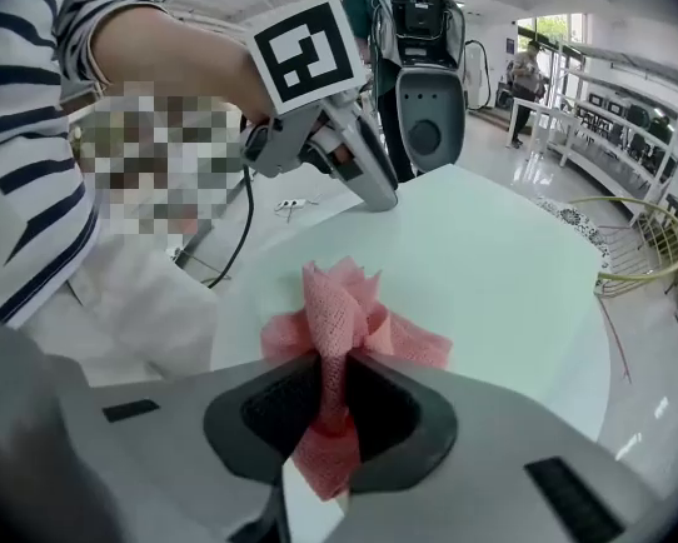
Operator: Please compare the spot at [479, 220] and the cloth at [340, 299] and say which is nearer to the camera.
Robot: Closer: the cloth at [340, 299]
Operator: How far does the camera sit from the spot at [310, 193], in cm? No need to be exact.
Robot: Depth: 171 cm.
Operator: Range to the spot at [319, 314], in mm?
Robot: About 107 mm from the camera.
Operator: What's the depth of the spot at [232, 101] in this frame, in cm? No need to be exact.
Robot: I'd estimate 11 cm.
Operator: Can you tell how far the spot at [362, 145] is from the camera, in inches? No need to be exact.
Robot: Around 5 in.
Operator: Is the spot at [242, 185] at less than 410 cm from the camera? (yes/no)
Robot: yes
